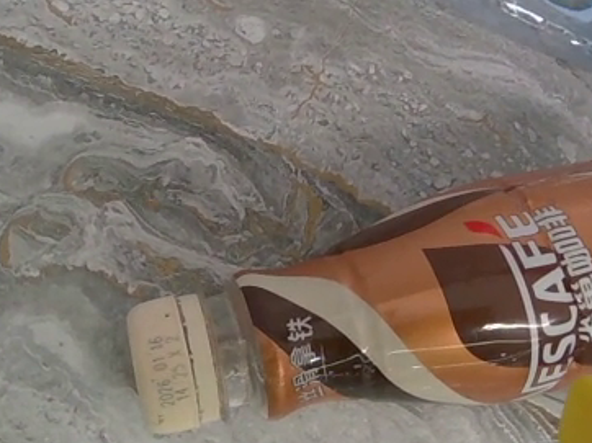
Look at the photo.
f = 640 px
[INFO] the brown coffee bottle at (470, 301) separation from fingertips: 78 mm
